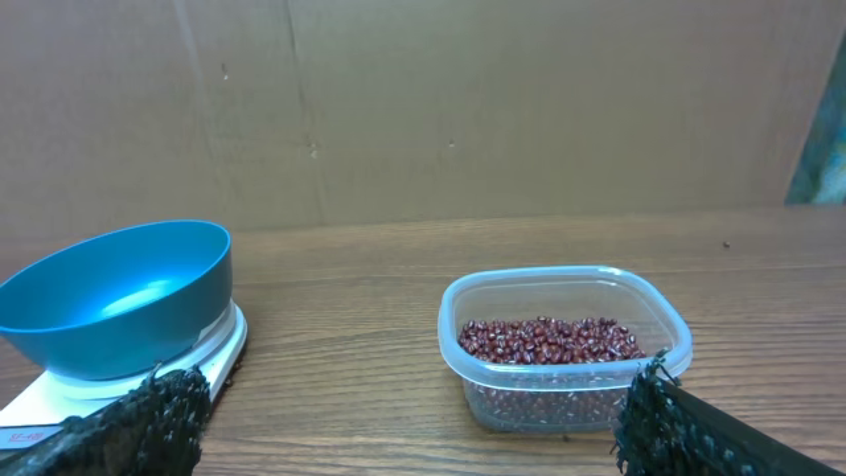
The three-part move needed to put the fingertips on the white scale seen at (60, 397) is 27cm left, 17cm down and 17cm forward.
The side of the gripper that the blue bowl seen at (83, 336) is on is the left.
Projected onto the approach axis, the distance from the fingertips to the blue bowl seen at (83, 336) comes to 15cm.
